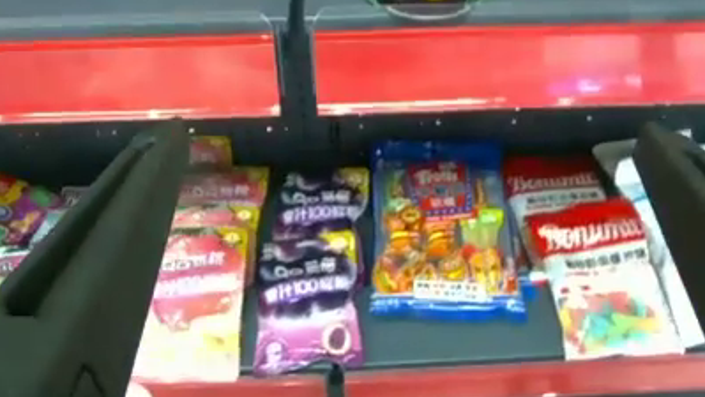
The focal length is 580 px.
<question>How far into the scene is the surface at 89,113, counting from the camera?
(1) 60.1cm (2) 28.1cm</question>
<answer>(2) 28.1cm</answer>
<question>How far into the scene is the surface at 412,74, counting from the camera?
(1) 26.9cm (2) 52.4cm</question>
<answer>(1) 26.9cm</answer>
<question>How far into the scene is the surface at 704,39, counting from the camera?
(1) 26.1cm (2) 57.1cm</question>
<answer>(1) 26.1cm</answer>
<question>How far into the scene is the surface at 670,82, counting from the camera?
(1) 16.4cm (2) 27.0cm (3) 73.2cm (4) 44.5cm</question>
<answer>(2) 27.0cm</answer>
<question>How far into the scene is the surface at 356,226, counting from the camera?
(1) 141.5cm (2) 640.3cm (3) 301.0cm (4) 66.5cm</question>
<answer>(4) 66.5cm</answer>
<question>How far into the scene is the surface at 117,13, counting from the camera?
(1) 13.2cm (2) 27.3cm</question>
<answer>(2) 27.3cm</answer>
